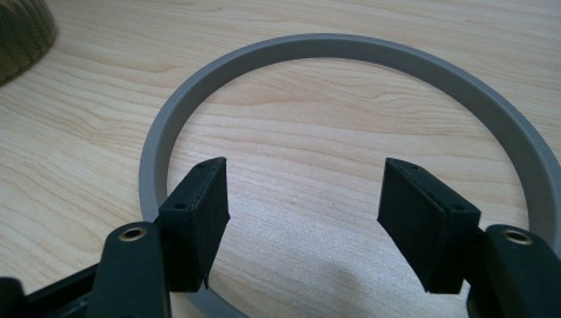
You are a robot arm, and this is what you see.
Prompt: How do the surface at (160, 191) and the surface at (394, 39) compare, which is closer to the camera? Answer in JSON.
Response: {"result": "surface at (160, 191)"}

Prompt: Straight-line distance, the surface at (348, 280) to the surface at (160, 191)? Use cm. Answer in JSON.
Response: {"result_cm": 9.5}

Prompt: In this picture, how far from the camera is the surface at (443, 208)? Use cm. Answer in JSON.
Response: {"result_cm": 6.9}

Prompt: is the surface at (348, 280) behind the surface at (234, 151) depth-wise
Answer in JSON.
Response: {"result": false}

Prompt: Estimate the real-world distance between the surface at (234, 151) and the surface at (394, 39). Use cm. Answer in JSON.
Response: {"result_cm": 17.4}

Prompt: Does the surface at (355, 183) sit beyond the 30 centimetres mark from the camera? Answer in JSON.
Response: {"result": false}

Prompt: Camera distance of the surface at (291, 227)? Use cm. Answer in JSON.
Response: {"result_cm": 13.6}

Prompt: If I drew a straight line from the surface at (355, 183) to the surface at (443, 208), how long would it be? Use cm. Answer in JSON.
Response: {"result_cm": 8.2}

